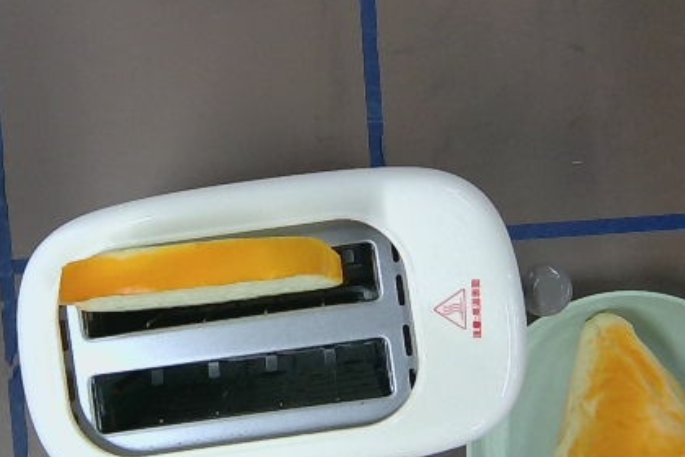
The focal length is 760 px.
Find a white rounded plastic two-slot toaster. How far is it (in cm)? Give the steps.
Location: (393, 364)
Endpoints: (22, 364), (521, 295)
Apparent span = √((521 − 22)² + (364 − 295)²) = 504 px
True span ≈ 21.7 cm
Distance from the camera = focal length × true span / apparent span = 760 × 21.7 / 504 = 32.7 cm
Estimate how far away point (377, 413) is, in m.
0.328
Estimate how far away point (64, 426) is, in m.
0.325
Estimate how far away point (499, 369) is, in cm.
32.4
